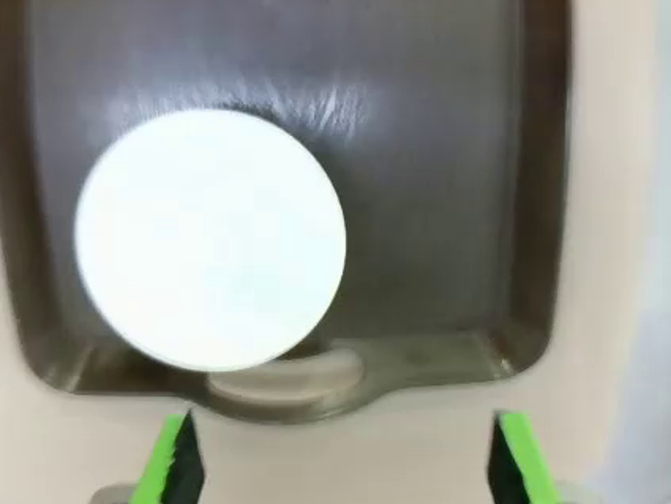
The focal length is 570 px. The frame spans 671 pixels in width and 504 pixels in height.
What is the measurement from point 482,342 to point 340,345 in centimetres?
8.0

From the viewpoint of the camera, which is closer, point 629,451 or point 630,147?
point 630,147

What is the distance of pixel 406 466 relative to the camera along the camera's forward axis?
344 mm

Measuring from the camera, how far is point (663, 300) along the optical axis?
4.431 ft

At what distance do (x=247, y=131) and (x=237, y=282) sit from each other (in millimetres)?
64

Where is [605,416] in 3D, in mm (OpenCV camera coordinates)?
(183, 110, 348)

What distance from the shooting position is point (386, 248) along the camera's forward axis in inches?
11.71

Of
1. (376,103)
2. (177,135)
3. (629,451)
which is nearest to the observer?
(177,135)

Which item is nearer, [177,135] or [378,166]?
[177,135]

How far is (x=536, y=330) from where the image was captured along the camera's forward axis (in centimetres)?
29.8

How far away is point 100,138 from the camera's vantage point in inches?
10.60

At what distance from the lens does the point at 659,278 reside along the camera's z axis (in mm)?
1332

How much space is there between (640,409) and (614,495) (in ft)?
1.040

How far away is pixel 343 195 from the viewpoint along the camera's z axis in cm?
28.7

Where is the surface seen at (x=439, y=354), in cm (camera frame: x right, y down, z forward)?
(5.7, 5.6, 30.8)

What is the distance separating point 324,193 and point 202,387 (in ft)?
0.427

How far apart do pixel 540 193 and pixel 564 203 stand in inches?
0.57

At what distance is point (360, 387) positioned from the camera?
0.297 m

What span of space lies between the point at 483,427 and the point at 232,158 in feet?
0.753

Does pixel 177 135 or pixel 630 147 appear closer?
pixel 177 135

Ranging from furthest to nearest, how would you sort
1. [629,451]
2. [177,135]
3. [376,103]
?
[629,451]
[376,103]
[177,135]

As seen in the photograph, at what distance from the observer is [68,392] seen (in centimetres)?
28.0

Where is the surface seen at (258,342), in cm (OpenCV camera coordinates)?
(-3.4, 4.0, 25.0)
